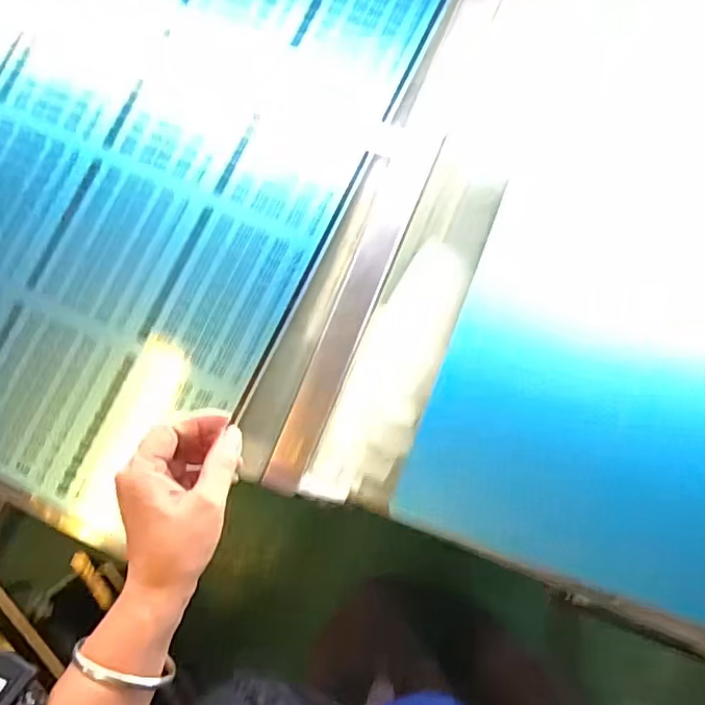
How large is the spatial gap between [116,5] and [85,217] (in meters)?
0.212

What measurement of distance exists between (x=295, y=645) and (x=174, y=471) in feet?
3.180

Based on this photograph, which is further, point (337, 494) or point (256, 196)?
point (256, 196)

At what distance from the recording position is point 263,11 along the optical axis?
601 mm

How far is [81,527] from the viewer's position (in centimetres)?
48.1

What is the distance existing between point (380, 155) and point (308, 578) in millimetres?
950

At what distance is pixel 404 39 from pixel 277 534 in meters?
0.936

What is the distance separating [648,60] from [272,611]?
42.75 inches

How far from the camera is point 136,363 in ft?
1.653

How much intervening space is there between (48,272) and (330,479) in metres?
0.300

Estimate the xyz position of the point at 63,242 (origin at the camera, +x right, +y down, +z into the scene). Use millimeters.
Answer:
(-250, -90, 537)

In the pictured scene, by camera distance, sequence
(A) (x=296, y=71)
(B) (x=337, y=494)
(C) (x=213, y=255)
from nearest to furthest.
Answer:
1. (B) (x=337, y=494)
2. (C) (x=213, y=255)
3. (A) (x=296, y=71)

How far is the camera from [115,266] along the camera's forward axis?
531mm

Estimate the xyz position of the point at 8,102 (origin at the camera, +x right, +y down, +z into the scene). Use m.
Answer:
(-0.311, -0.219, 0.584)

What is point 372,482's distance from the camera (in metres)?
0.481

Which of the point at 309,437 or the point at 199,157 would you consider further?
the point at 199,157

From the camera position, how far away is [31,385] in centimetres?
50.6

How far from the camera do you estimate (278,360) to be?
508 mm

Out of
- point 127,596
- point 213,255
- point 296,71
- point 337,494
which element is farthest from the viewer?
point 296,71

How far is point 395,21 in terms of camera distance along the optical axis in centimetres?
59.2

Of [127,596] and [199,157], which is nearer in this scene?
[127,596]

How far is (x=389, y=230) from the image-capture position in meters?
0.536

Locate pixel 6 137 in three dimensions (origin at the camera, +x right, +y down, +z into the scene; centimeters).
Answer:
(-30.8, -18.4, 56.8)
